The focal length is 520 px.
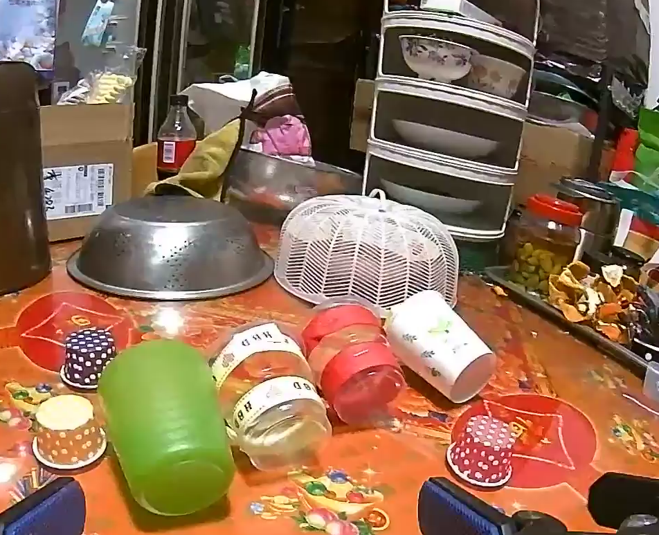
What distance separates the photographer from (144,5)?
1029 mm

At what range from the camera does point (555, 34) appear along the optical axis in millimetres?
996

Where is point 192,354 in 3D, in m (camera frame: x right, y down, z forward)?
(-0.077, 0.048, 0.279)

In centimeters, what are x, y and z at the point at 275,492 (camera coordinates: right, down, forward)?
(-2.9, 12.9, 27.5)

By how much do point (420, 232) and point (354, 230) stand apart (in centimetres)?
7.4

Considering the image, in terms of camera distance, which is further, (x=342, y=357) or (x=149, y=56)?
(x=149, y=56)

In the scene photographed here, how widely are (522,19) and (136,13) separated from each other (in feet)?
2.71

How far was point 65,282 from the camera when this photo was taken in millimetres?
507

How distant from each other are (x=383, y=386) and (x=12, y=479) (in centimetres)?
24.2

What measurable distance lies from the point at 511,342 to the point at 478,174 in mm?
258

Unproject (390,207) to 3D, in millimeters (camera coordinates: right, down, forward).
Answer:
(69, -69, 584)

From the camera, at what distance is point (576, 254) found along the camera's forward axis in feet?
2.14

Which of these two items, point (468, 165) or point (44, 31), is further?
point (44, 31)

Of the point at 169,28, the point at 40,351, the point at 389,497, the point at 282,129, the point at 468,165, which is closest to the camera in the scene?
the point at 389,497

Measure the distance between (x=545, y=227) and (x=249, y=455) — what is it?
519mm

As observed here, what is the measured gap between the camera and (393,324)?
40.5 cm

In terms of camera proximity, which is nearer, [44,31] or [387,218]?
[387,218]

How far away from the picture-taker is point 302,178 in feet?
2.60

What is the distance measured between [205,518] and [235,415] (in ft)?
0.20

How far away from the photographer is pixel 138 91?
1098mm

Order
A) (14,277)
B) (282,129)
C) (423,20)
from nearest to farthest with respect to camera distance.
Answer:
1. (14,277)
2. (423,20)
3. (282,129)

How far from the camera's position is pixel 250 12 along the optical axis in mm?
1185

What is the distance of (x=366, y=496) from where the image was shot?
0.28m
